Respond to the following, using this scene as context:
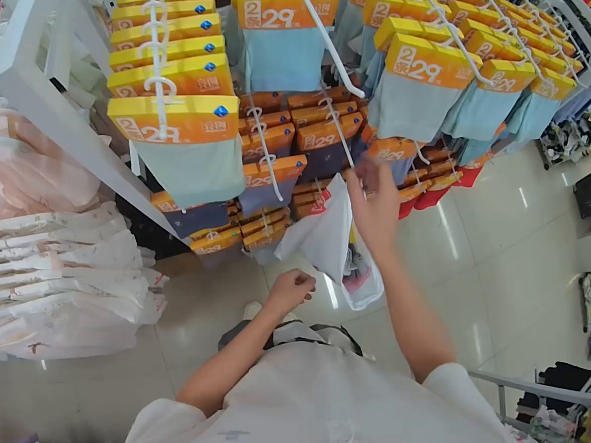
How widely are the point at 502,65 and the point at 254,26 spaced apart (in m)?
0.387

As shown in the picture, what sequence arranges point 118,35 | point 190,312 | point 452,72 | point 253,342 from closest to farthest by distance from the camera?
point 118,35, point 452,72, point 253,342, point 190,312

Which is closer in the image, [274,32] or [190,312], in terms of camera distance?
[274,32]

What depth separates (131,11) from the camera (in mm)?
290

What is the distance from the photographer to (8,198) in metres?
0.393

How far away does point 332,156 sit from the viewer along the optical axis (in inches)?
27.60

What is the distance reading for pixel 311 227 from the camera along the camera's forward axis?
0.730 m

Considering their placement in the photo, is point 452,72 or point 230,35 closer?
point 452,72

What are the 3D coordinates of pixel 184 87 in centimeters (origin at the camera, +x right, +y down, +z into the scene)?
(-11.7, -14.6, 29.7)

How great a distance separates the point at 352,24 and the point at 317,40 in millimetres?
88

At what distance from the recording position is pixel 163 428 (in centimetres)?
29.0

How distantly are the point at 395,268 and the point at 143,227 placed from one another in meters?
1.122

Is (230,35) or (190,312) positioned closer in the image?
(230,35)

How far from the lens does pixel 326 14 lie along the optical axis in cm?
36.9

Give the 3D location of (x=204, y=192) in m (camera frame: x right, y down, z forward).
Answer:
(-0.127, -0.041, 0.420)

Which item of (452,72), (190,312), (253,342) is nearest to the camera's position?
(452,72)

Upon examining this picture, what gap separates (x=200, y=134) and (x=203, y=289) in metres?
1.253

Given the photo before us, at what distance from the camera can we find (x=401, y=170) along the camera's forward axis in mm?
724

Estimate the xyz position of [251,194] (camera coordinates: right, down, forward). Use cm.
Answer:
(-8.9, -5.6, 63.4)

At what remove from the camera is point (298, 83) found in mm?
473

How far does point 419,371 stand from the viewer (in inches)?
16.40

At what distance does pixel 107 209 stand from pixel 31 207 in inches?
7.48

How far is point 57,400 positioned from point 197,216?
5.760 ft
